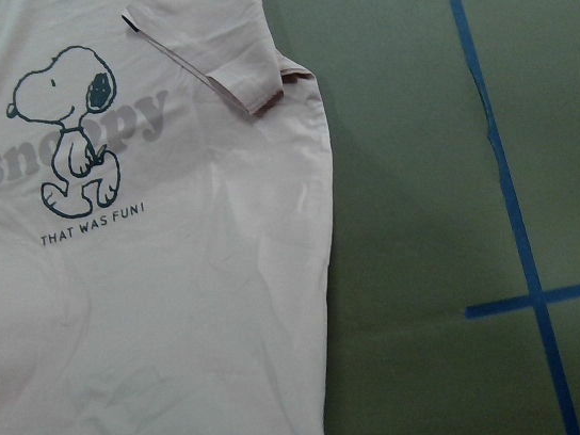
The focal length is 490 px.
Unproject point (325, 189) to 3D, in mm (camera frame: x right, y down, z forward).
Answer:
(31, -25, 430)

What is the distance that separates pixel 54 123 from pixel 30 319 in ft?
0.630

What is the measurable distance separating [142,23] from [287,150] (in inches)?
7.80

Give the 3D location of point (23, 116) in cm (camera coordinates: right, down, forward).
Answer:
(-27.0, -10.2, 49.4)

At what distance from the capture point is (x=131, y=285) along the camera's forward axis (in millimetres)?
435

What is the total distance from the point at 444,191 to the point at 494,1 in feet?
0.570

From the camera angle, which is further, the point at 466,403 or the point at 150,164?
the point at 150,164

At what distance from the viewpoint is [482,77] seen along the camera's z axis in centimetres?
43.1

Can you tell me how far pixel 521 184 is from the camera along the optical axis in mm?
417

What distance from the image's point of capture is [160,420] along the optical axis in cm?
38.2

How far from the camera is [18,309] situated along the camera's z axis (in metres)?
0.447

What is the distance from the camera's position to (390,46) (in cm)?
44.7

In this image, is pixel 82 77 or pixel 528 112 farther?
pixel 82 77

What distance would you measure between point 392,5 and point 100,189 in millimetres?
321

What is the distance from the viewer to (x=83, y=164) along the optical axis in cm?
47.3

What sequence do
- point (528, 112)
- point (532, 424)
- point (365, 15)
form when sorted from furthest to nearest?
point (365, 15) > point (528, 112) > point (532, 424)

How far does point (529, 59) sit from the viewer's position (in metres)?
0.427

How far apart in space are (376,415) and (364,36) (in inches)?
13.12

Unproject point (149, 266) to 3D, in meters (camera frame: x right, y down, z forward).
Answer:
(-0.125, 0.043, 0.437)

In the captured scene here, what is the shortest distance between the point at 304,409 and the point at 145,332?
0.153 meters

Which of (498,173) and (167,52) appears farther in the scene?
(167,52)

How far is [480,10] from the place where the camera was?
1.438 feet

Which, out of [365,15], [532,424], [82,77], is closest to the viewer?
[532,424]
